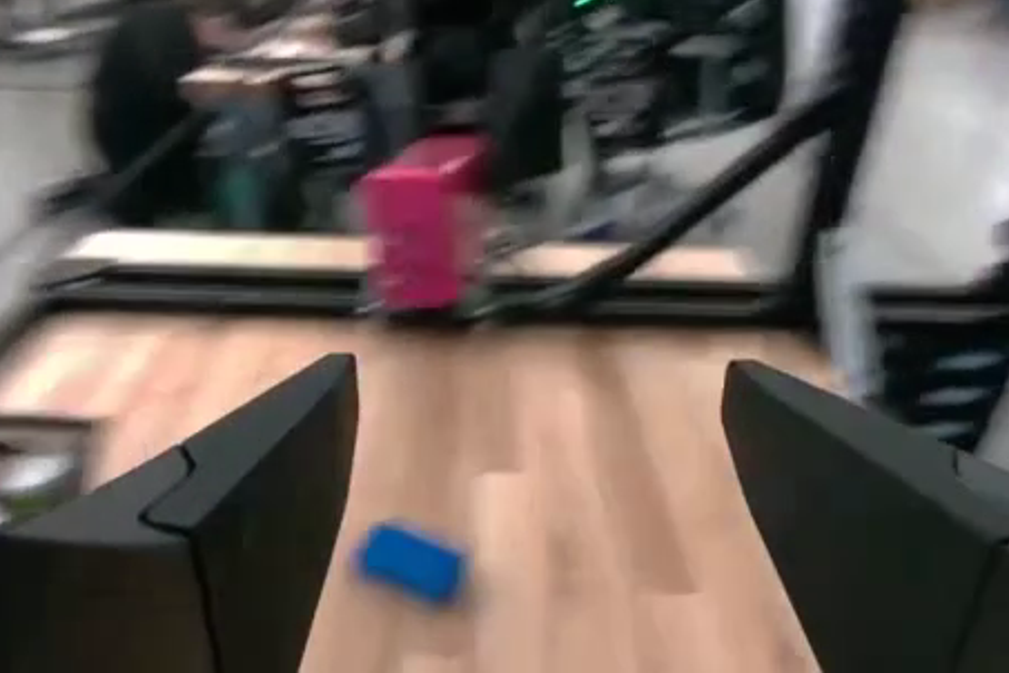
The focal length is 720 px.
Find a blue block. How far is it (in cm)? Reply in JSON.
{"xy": [408, 560], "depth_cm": 42.4}
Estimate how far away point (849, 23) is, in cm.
57.7
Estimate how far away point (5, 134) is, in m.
3.70
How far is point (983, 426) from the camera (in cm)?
74.5
